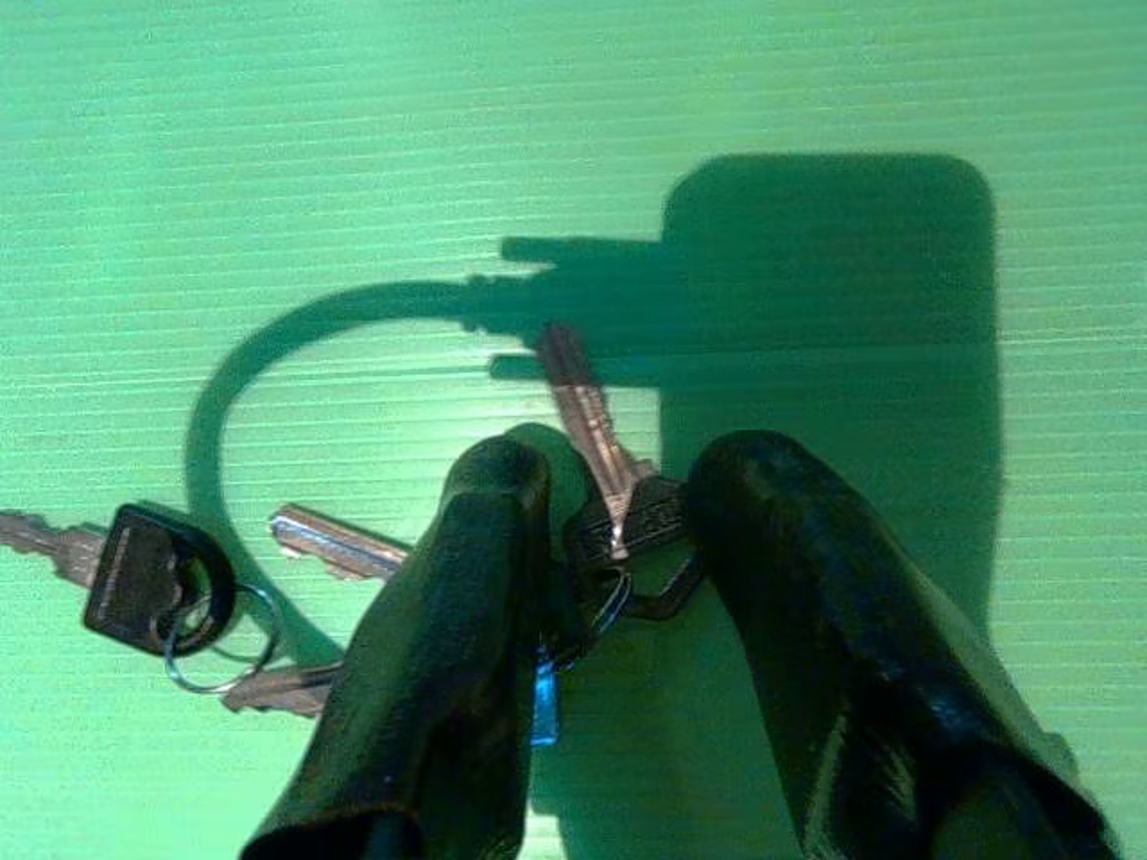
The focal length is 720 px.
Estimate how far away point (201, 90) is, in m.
0.12
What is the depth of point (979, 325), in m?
0.11
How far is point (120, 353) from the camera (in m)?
0.12
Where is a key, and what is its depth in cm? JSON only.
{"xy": [146, 568], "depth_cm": 11.5}
